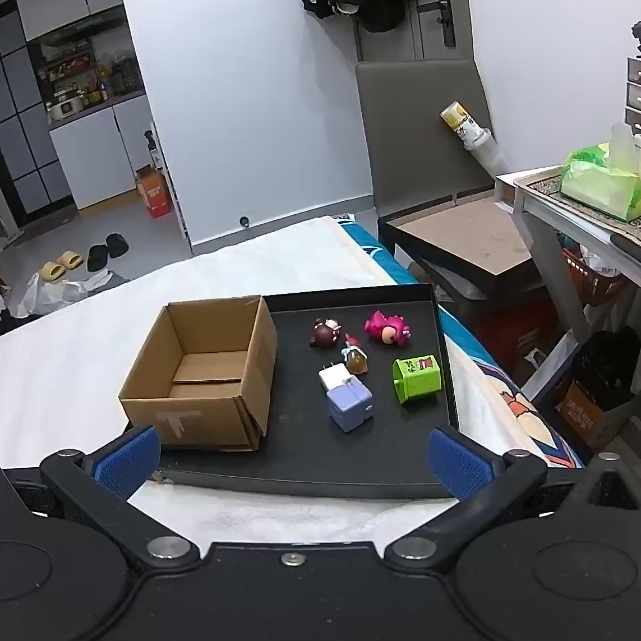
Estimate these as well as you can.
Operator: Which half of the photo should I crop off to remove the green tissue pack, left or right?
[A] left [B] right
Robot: B
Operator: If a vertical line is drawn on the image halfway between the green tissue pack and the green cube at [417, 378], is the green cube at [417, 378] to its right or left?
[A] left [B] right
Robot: A
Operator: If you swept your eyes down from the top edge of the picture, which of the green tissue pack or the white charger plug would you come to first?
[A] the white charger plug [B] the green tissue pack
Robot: B
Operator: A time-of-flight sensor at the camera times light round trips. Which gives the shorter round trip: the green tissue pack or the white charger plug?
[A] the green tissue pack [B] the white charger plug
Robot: A
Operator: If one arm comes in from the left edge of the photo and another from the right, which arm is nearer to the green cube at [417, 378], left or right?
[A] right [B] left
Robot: A
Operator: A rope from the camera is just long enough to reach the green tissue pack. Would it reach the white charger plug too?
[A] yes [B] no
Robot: B
